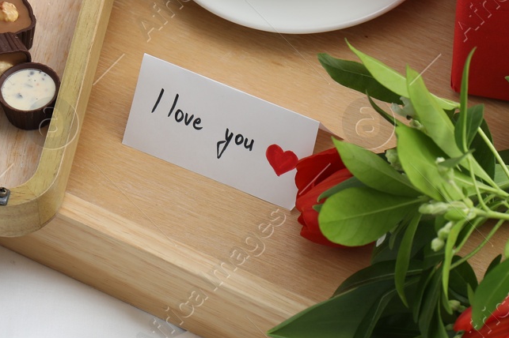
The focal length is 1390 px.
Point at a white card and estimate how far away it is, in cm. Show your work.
Position in the image: (217, 129)
Edge pixels: (134, 96), (309, 155)
Span in the image = √((309 - 134)² + (155 - 96)²) = 185 px
True span ≈ 9.5 cm
Distance from the camera = focal length · true span / span in the image = 1390 · 9.5 / 185 = 71.4 cm
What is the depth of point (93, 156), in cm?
72.5
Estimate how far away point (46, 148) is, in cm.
67.8
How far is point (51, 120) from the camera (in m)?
0.694
